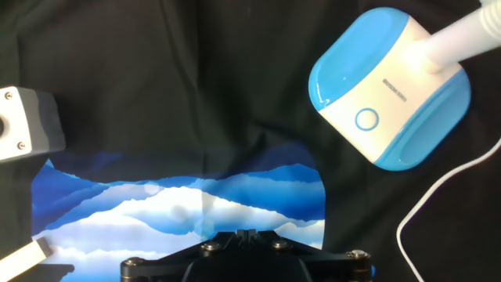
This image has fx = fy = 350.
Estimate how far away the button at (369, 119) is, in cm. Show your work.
Actual span ≈ 2.5 cm
Endpoints: (355, 119), (378, 119)
Span in pixels = 378 - 355 = 23 px
Depth = focal length * actual span / span in pixels = 350 * 2.5 / 23 = 38.0 cm
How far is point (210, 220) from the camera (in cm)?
43.3
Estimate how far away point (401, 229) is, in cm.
44.2
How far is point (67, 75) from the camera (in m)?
0.426
